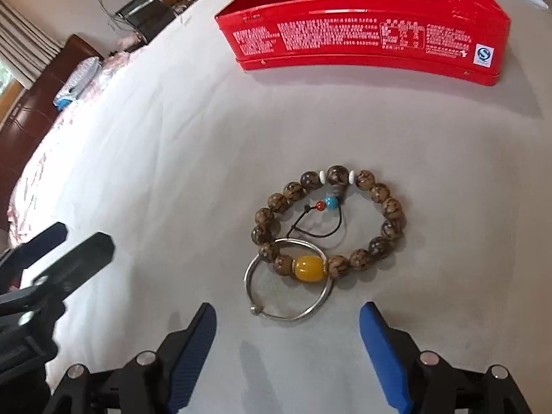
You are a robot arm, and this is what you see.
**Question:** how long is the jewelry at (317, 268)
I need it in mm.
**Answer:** Approx. 97 mm

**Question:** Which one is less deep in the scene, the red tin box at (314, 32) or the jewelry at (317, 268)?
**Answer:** The jewelry

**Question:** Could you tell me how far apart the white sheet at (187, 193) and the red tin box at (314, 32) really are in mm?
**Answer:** Approx. 166 mm

